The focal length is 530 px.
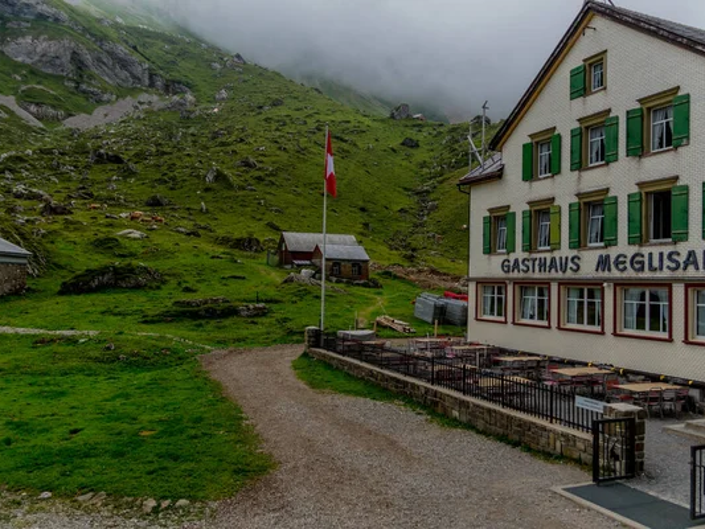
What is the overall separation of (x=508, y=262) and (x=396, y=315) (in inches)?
735

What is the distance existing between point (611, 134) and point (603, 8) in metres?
5.91

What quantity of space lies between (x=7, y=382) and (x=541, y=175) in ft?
89.5

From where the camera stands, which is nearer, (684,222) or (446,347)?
(684,222)

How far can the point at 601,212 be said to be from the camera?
24.5 m

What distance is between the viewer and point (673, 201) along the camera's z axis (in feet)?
67.7

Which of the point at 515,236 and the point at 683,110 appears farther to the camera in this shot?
the point at 515,236

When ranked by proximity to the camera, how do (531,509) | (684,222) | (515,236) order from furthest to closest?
(515,236), (684,222), (531,509)

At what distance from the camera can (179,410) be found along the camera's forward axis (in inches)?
744

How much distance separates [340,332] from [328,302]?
17395 millimetres

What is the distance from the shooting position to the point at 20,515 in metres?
10.9

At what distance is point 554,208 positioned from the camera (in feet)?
86.8

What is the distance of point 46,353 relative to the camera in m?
28.2

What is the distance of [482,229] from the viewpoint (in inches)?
1256

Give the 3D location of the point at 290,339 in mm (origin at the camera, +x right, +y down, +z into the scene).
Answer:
(-4297, 5174, 36640)

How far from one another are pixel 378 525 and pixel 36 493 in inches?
307

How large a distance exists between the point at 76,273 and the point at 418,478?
51.5m

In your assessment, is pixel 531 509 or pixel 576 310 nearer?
pixel 531 509

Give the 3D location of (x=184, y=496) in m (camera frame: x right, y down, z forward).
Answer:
(-3.70, 5.12, 11.68)

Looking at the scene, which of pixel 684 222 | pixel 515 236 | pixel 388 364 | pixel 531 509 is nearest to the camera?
pixel 531 509

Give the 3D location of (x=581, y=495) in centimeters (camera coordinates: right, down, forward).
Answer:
(498, 502, 1150)

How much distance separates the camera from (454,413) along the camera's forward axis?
711 inches

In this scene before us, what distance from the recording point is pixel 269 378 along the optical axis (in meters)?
24.8
